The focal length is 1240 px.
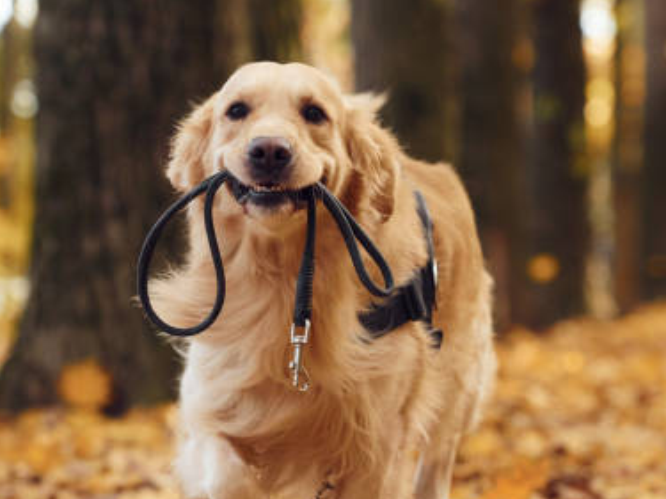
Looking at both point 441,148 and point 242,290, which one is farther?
point 441,148

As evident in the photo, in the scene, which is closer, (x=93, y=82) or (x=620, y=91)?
(x=93, y=82)

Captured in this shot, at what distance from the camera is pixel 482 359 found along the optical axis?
15.4ft

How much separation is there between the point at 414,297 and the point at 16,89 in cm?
1947

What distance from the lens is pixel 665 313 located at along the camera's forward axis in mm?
17644

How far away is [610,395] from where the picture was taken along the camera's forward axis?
8.16m

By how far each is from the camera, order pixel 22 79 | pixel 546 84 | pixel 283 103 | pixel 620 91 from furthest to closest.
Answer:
1. pixel 22 79
2. pixel 620 91
3. pixel 546 84
4. pixel 283 103

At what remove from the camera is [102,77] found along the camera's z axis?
279 inches

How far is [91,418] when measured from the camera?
22.1 feet

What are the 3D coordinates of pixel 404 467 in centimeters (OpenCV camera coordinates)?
(20, 63, 355)

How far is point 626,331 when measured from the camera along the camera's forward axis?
14.0 m

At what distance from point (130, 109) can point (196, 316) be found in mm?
3907

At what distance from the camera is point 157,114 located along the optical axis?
7121 mm

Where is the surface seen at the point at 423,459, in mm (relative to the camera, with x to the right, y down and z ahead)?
(313, 726, 4280)

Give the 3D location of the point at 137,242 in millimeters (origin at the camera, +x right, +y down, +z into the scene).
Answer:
(-1102, -39, 7114)

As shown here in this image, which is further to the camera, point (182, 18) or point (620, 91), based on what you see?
point (620, 91)

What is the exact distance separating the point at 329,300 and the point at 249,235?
10.9 inches

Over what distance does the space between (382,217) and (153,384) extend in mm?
3908

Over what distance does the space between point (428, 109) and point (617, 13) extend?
10.3 meters

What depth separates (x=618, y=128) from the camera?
19022 mm

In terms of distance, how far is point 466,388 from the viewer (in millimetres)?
4442

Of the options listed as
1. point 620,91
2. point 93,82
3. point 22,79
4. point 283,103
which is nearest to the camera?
point 283,103

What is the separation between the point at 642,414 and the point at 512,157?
508 cm
